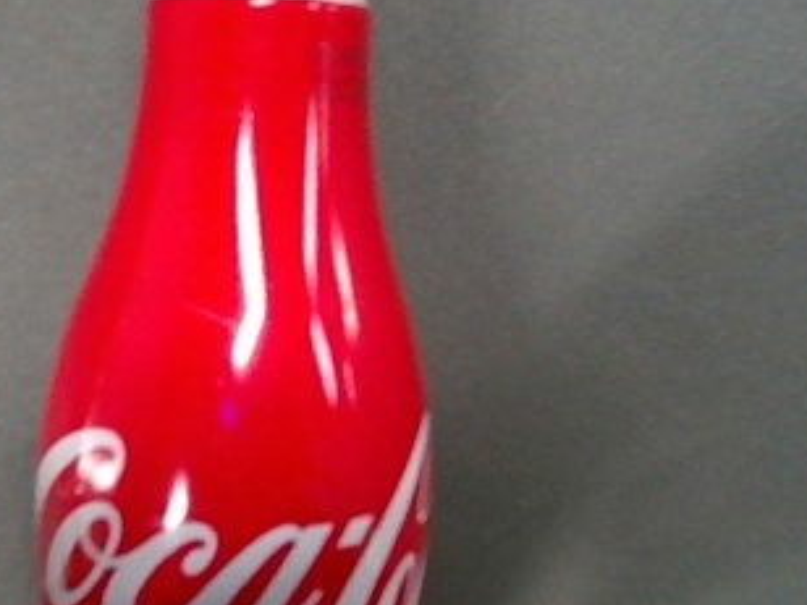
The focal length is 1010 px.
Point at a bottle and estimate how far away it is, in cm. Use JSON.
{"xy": [234, 451], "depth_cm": 11.4}
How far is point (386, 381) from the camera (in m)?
0.122
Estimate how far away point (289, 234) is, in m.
0.118
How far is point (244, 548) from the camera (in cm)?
11.5
